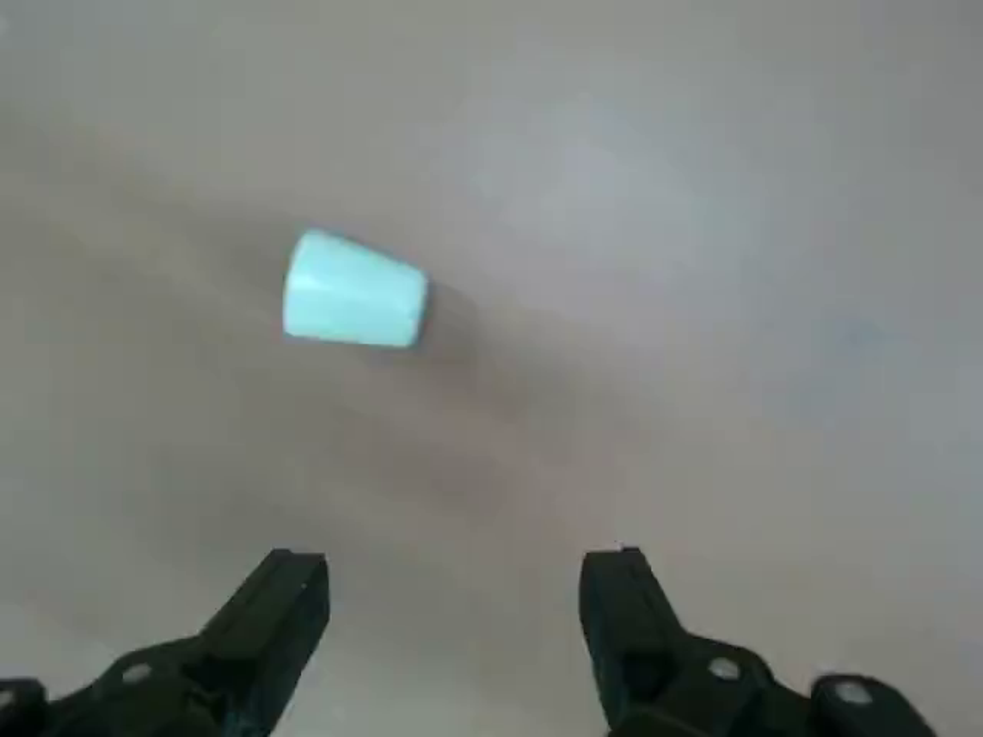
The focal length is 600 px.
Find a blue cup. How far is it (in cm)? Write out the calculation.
Pixel: (349, 292)
Opposite edges: (286, 280), (424, 303)
Apparent size = √((424 - 286)² + (303 - 280)²) = 140 px
True size ≈ 9.0 cm
Depth = focal length · true size / apparent size = 600 · 9.0 / 140 = 38.6 cm
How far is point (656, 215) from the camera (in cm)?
42.3
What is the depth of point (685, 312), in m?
0.436
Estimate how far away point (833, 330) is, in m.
0.432
